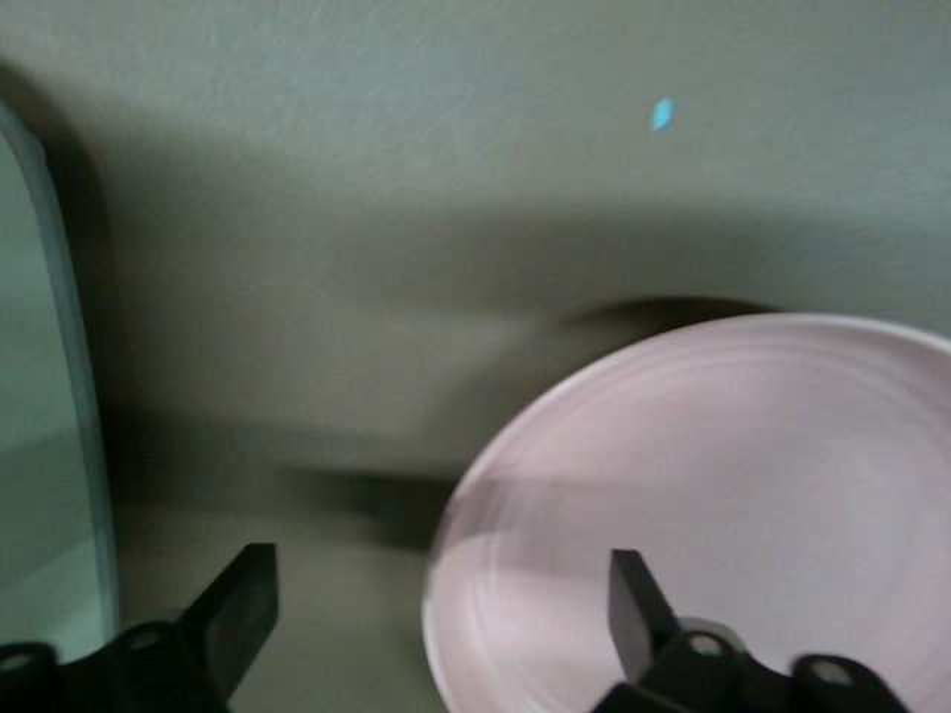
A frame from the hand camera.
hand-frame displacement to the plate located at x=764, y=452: right by 10 centimeters / up by 3 centimeters / forward by 2 centimeters
